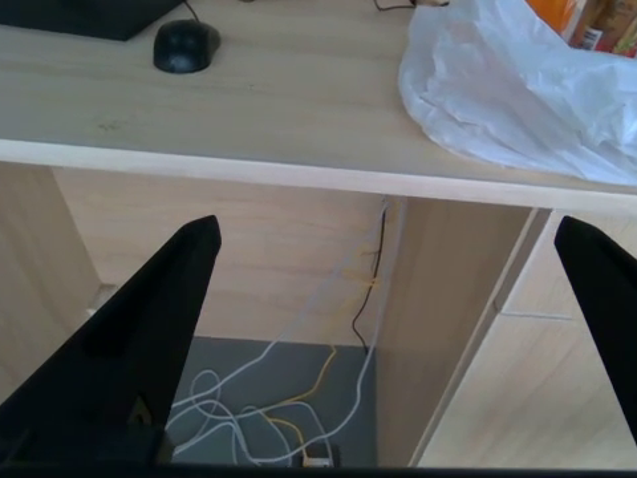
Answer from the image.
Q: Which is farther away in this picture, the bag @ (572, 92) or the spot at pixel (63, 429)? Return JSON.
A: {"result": "bag @ (572, 92)"}
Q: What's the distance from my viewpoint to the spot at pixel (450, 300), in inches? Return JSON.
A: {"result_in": 21.7}
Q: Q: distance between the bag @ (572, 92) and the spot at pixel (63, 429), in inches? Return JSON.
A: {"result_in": 11.3}
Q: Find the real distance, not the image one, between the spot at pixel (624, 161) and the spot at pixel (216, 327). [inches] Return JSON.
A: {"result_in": 42.9}
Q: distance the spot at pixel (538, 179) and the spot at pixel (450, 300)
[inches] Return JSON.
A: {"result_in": 10.7}
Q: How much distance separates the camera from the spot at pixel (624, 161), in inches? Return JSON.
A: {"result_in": 11.1}
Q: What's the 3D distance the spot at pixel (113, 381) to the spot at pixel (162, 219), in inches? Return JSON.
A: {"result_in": 37.0}
